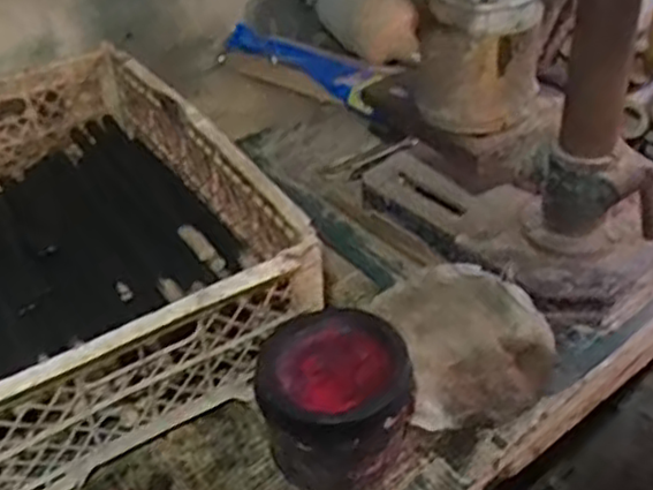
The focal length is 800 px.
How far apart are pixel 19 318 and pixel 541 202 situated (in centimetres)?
47.1

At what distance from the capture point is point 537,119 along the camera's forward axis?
0.710 m

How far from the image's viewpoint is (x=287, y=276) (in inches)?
23.98

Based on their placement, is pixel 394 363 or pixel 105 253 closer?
pixel 394 363

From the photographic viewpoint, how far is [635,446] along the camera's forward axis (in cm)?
101.4

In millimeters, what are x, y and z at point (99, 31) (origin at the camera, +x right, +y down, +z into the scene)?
(-274, -256, 970)

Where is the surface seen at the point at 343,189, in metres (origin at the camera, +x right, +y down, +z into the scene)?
(0.018, -0.058, 0.855)

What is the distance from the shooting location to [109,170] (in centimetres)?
82.2

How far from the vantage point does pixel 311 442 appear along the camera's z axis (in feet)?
1.759

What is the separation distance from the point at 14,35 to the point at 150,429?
52.5 cm

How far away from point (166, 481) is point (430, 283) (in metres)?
0.293

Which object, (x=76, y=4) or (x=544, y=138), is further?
(x=76, y=4)

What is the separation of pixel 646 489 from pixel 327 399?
0.739m

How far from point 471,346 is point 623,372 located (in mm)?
131

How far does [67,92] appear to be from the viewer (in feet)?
2.883

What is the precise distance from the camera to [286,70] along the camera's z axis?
104.2 cm

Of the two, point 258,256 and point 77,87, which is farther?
point 77,87

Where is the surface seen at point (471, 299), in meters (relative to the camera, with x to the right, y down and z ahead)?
(0.126, 0.047, 0.699)

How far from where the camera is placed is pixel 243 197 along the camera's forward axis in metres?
0.688

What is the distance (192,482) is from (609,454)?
65.2 cm

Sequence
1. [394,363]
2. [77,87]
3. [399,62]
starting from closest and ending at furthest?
[394,363]
[77,87]
[399,62]

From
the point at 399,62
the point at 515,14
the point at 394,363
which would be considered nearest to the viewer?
the point at 394,363

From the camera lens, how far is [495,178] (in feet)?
2.433
